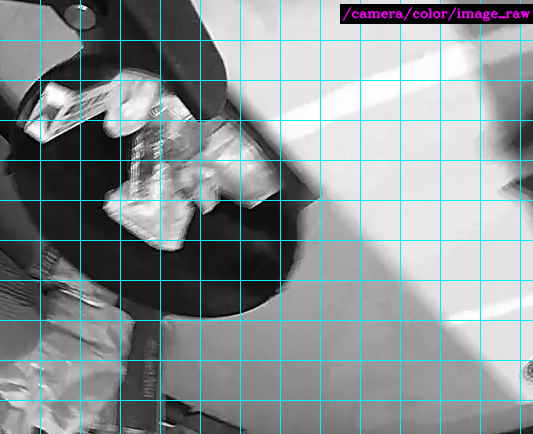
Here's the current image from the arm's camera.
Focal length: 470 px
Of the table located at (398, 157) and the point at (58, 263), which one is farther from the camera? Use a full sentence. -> Given the point at (58, 263) and the table located at (398, 157), the farther one from the lens is the point at (58, 263).
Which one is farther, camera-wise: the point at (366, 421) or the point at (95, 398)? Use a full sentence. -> Of the point at (366, 421) and the point at (95, 398), the camera is farther from the point at (366, 421).
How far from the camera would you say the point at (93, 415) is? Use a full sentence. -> The z-distance from the camera to the point at (93, 415) is 859 mm.
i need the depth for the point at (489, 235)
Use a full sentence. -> Looking through the camera, the point at (489, 235) is about 267 mm away.
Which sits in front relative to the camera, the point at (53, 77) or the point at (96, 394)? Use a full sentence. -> When the point at (53, 77) and the point at (96, 394) are compared by distance to the camera, the closer is the point at (53, 77).
